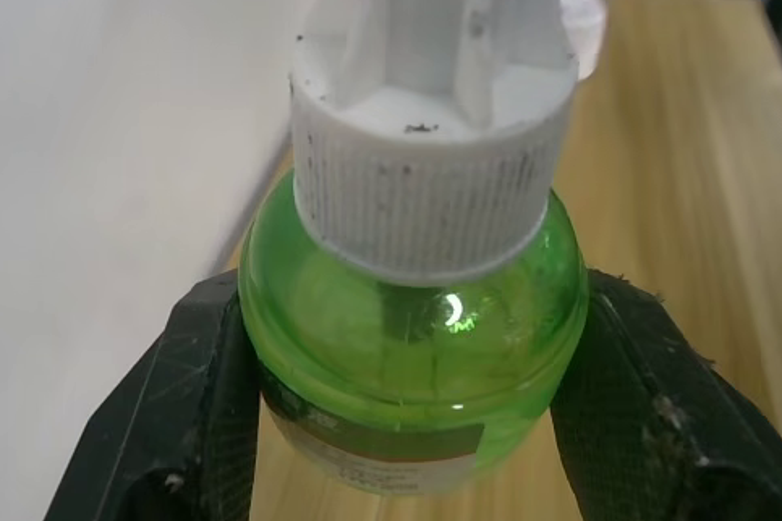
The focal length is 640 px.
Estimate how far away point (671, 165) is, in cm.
35.1
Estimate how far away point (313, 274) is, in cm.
6.7
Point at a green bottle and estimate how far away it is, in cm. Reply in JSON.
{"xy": [413, 279], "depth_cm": 6.1}
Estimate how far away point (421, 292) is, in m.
0.063
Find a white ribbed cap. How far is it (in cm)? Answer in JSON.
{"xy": [434, 65], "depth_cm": 5.6}
